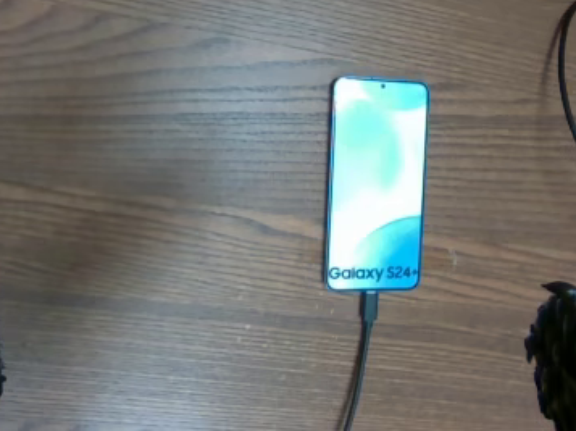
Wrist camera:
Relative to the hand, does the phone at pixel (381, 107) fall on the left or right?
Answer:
right
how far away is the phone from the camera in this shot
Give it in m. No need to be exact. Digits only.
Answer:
0.39
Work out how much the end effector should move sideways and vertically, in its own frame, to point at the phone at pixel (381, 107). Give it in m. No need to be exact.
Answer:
right: 0.10, down: 0.08
